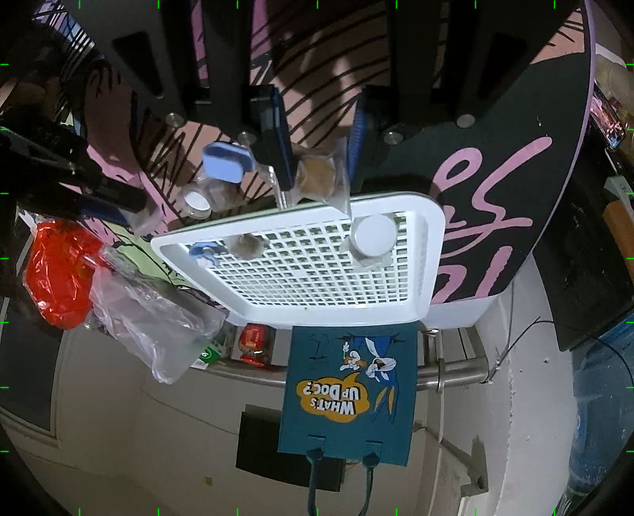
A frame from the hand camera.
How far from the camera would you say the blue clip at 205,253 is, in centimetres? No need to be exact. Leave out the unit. 26
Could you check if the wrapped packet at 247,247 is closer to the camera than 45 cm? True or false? true
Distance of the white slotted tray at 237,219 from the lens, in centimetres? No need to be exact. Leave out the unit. 19
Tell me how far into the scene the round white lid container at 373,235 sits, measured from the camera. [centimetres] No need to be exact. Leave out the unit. 19
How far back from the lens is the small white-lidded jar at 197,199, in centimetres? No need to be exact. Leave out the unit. 21
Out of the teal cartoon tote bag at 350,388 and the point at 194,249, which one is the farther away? teal cartoon tote bag at 350,388
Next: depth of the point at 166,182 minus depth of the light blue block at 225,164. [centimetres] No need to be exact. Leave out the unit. 5
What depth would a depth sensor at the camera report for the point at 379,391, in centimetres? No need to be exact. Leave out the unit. 38
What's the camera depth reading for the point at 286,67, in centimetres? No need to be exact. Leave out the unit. 12
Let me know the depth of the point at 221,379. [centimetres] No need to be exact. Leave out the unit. 164
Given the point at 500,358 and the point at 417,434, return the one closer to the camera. point at 500,358
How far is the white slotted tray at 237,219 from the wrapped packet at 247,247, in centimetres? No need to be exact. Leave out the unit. 5
